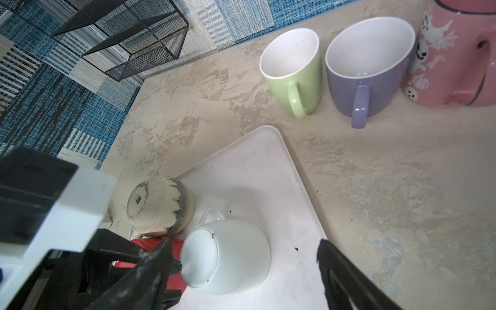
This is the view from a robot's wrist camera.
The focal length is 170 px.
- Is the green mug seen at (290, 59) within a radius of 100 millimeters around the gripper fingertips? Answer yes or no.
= no
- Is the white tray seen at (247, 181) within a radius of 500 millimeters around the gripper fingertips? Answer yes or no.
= yes
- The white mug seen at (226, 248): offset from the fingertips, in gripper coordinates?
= 17 millimeters to the left, 74 millimeters down and 57 millimeters forward
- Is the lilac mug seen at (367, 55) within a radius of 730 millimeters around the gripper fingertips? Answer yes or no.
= yes
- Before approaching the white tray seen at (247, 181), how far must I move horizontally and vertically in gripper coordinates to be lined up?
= 6 millimeters to the right and 92 millimeters down
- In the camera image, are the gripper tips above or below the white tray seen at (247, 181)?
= below
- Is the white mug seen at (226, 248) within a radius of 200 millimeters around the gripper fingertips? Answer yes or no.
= yes
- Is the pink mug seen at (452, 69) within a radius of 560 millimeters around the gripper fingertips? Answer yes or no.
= yes
